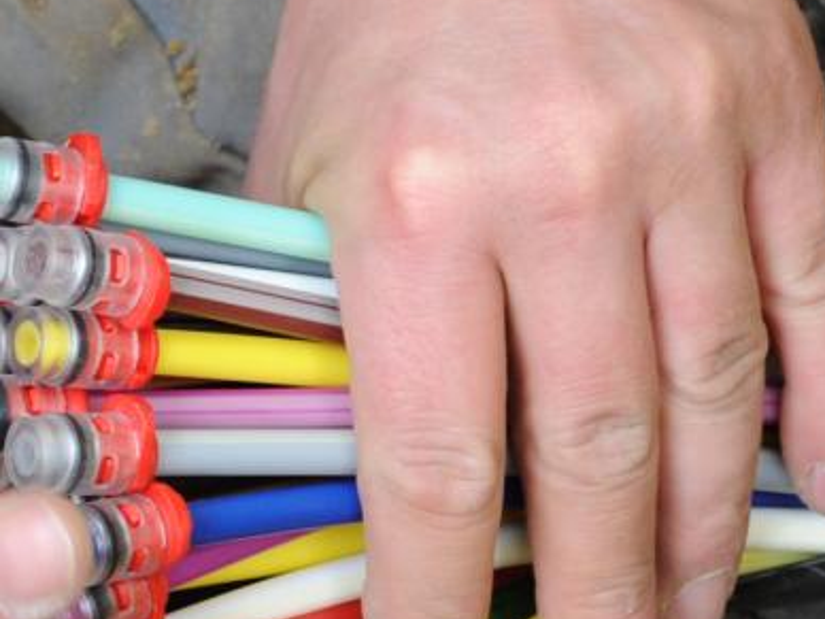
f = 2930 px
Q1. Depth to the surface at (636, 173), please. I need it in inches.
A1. ~15.8 inches

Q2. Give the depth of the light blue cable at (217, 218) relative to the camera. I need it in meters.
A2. ~0.419 meters

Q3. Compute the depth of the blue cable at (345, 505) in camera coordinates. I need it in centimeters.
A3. ~43.4 centimeters

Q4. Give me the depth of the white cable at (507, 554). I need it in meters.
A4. ~0.443 meters

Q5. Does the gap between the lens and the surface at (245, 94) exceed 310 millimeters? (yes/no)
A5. yes

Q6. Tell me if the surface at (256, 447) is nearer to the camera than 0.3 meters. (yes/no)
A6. no

